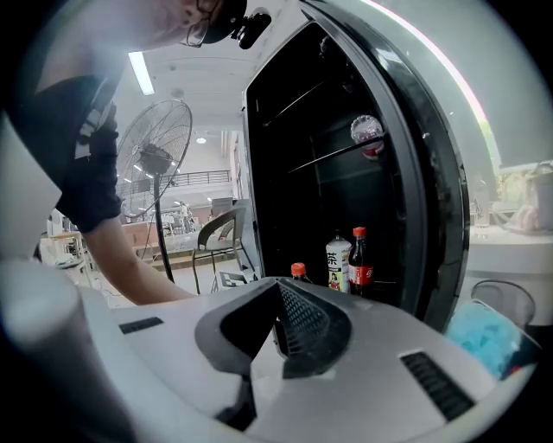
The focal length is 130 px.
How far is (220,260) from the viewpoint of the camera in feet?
5.91

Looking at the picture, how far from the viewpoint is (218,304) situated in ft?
0.22

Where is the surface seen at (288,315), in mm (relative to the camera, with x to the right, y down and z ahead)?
(7, 79, 91)

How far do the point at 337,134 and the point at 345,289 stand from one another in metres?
0.56

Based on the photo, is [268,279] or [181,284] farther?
[181,284]

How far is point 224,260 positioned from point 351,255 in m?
1.91

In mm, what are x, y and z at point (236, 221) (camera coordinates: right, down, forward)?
(-350, 32, 1028)

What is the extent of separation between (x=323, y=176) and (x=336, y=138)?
157 millimetres

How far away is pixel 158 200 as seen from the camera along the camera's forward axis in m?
0.66

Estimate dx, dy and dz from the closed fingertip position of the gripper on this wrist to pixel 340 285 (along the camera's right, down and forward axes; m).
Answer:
(0.209, 0.171, 0.273)

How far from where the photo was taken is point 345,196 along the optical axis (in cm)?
46.0

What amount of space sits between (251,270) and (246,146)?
1.31 m

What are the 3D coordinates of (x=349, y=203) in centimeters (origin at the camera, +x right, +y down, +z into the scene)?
(26.0, -5.0, 45.2)

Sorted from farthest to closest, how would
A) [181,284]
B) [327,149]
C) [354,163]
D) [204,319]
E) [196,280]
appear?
[181,284] → [196,280] → [327,149] → [354,163] → [204,319]

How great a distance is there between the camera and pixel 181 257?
1770 millimetres

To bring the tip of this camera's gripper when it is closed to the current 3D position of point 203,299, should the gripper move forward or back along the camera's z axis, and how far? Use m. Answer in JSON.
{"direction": "back", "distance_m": 0.038}

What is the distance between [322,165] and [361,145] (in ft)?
1.03

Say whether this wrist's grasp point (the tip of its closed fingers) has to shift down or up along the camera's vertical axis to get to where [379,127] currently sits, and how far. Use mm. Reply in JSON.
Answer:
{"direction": "up", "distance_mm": 221}

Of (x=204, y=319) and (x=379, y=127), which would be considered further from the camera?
(x=379, y=127)

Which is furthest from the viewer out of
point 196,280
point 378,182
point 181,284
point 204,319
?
point 181,284

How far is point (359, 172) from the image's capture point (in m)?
0.41

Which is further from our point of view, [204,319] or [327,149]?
[327,149]

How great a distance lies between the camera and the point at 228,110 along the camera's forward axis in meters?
2.34

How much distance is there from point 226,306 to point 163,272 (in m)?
2.24

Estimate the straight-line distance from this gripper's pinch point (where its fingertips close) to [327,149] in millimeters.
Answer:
531

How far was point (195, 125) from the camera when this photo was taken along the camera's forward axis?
220.2cm

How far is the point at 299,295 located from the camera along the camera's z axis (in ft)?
0.27
